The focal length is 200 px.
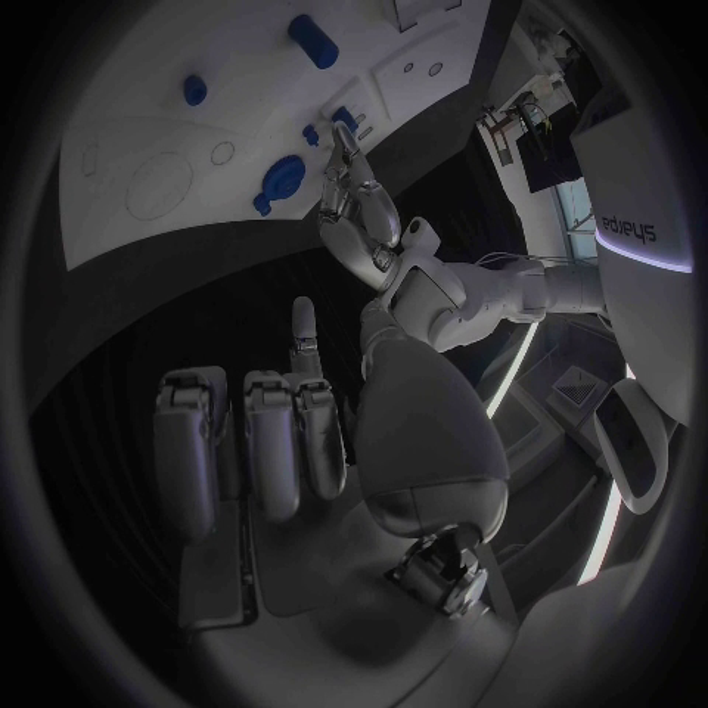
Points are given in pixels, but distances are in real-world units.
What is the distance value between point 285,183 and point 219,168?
8.7cm

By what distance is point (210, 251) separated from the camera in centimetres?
23.9

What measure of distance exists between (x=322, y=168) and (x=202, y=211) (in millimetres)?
183

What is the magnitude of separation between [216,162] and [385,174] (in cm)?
42.8

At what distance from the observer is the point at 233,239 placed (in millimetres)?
263

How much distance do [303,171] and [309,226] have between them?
0.780ft

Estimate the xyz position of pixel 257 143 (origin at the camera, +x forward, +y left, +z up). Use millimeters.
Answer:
(140, 90, 165)

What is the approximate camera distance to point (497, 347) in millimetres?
1341

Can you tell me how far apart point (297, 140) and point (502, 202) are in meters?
1.74

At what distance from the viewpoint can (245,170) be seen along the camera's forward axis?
161mm

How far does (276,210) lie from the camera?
277 millimetres

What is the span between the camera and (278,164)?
0.598 feet

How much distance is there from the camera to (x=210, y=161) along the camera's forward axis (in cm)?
11.8

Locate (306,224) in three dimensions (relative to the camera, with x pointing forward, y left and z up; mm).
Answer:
(422, 101, 242)

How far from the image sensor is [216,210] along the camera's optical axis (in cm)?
17.8

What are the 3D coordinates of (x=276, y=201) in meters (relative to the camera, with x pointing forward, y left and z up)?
(0.255, 0.110, 0.185)

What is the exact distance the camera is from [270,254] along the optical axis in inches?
16.97
